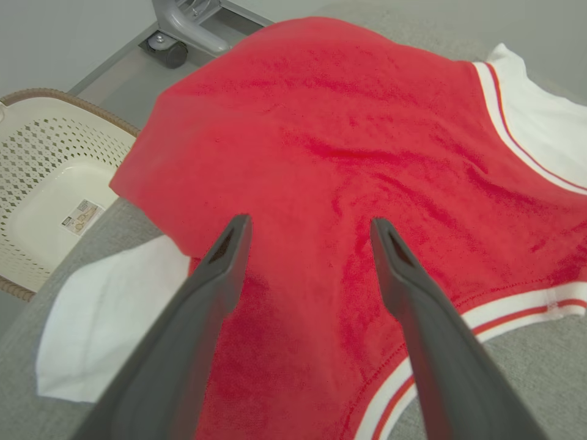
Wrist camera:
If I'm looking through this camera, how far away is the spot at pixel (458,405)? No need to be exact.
5 centimeters
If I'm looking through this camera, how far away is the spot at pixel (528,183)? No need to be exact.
16 centimeters
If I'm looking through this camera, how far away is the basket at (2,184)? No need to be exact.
44 centimeters
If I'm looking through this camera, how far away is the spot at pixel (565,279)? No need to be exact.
13 centimeters
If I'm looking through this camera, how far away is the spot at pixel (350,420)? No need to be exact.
11 centimeters
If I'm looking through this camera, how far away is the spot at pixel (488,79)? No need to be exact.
17 centimeters
